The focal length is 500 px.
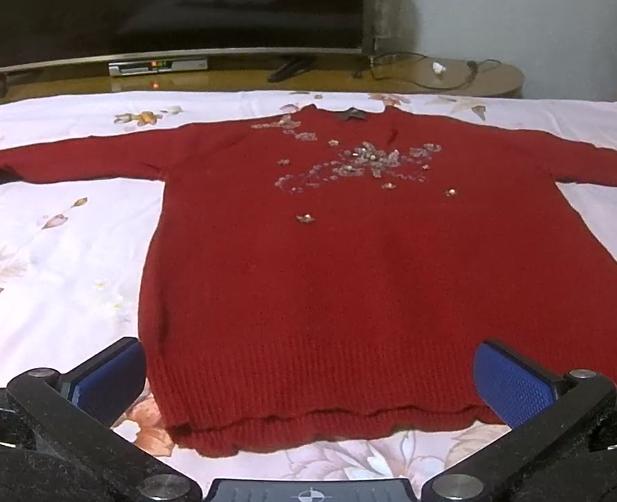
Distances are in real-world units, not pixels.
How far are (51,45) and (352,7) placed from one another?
831mm

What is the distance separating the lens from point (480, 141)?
2.026ft

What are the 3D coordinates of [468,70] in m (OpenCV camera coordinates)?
(0.456, -0.508, 1.298)

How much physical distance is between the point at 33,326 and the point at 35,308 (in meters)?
0.02

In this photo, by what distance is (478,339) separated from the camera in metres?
0.32

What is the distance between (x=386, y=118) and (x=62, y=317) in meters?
0.51

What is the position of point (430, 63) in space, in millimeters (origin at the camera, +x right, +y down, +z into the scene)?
(347, -531, 1315)

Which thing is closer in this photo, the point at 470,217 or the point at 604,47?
the point at 470,217

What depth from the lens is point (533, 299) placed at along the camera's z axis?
358mm

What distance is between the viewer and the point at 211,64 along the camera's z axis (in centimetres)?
123.9

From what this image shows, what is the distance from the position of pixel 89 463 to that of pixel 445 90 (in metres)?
1.21

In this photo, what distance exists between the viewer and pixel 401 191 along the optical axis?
502 mm

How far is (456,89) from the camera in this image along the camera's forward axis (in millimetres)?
1142

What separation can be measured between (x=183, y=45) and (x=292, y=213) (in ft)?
3.06

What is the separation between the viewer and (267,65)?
1.24 m

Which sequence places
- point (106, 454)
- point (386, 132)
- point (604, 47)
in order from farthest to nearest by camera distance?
1. point (604, 47)
2. point (386, 132)
3. point (106, 454)

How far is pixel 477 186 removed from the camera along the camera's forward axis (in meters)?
0.52

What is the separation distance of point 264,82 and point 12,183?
2.485ft

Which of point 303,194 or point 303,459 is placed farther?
point 303,194

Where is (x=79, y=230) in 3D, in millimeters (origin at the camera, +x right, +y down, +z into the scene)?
(-215, -17, 433)

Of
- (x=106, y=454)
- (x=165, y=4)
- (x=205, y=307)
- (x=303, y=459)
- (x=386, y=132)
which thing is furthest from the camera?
(x=165, y=4)

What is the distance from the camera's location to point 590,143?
649 millimetres

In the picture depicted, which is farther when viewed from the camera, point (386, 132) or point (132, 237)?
point (386, 132)
